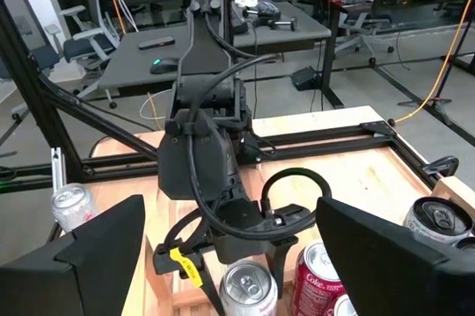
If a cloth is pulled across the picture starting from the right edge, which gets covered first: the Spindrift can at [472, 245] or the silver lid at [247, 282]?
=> The Spindrift can.
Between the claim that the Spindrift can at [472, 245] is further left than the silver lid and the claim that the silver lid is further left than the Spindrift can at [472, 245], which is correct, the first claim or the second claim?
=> The second claim.
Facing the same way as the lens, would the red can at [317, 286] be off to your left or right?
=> Right.
